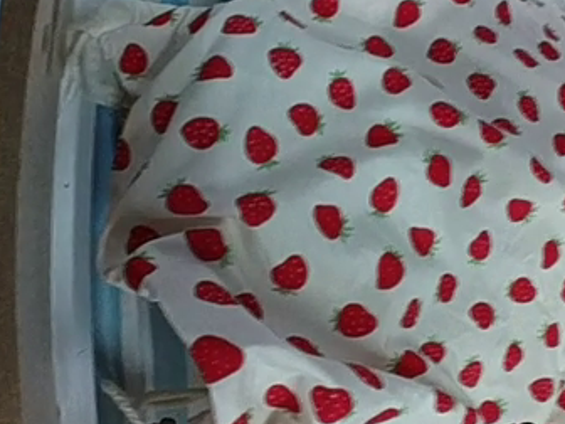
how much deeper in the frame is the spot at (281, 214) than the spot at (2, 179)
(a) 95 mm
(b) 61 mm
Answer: (b)
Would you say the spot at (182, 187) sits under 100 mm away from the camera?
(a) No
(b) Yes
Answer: (a)
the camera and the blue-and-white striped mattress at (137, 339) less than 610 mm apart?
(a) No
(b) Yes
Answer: (b)
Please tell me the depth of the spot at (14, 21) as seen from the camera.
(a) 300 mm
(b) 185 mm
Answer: (b)
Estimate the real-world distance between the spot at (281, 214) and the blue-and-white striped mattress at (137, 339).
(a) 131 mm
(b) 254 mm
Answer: (a)
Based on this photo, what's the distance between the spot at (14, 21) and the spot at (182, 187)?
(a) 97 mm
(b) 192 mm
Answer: (a)
